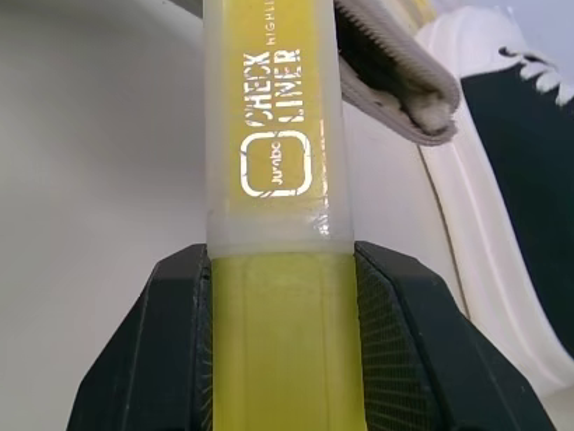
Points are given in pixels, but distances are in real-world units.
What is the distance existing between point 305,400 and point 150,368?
3.1 cm

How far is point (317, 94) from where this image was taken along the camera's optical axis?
9.8cm

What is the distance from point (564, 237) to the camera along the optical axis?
303 millimetres

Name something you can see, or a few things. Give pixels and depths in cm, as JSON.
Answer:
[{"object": "highlighter", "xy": [272, 174], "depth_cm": 9.4}]

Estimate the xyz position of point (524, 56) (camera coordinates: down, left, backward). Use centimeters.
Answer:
(-9.9, -14.7, -36.5)

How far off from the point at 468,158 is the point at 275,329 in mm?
281

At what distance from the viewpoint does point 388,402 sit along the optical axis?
2.87 inches

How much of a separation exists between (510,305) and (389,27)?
0.227 m

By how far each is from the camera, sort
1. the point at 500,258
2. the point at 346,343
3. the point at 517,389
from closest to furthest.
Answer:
the point at 517,389 → the point at 346,343 → the point at 500,258

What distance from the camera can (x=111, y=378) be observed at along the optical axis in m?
0.061

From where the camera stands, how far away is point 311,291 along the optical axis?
88mm

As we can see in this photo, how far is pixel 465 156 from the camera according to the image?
343 mm

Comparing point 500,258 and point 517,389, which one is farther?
point 500,258

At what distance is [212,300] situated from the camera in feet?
0.290

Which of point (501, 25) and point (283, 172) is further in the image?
point (501, 25)

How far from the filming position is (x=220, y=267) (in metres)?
0.090

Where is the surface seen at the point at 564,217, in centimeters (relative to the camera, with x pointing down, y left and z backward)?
(0.1, -14.4, -30.5)
